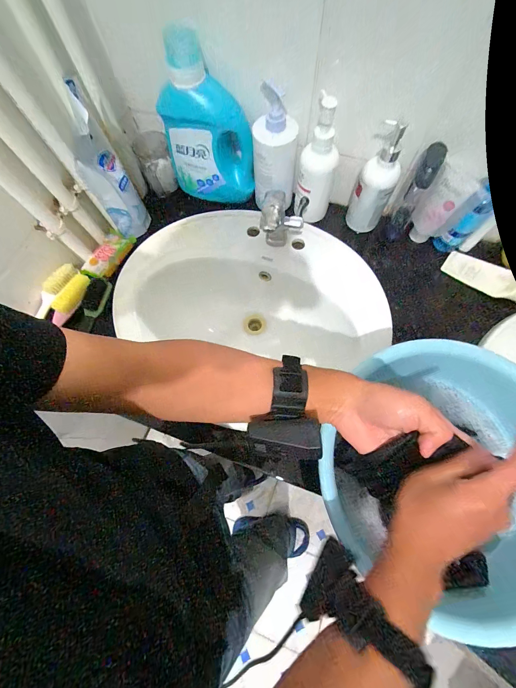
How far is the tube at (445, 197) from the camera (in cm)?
53.5
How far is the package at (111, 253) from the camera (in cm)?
59.7
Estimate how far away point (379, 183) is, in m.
0.497
